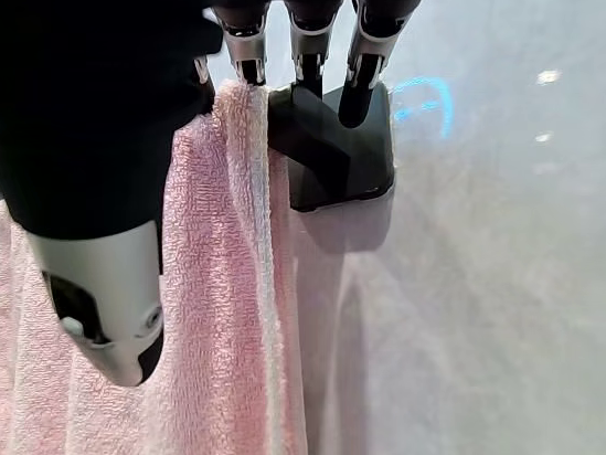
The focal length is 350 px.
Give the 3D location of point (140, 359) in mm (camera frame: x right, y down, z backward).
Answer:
(-37, 30, -76)

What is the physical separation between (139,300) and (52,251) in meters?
0.018

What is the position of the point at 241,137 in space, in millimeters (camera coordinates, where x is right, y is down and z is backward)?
(-23, -33, -129)

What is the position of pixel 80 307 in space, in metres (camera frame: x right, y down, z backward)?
(-0.041, 0.015, -0.061)

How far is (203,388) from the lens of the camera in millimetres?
135

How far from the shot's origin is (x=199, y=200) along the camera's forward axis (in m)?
0.139

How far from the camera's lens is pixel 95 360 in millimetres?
71

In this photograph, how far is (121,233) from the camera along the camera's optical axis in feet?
0.187

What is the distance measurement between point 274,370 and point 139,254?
9.3 cm

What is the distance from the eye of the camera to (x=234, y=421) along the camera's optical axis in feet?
0.443

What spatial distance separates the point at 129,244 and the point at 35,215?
1.4 cm

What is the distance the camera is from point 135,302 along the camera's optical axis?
0.067m

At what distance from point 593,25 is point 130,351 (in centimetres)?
16.9

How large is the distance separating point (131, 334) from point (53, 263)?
0.022 meters

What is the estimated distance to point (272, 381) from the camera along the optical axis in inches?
5.29

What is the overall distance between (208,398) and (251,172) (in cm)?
9.1

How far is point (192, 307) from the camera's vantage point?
0.137m

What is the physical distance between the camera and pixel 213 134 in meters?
0.134
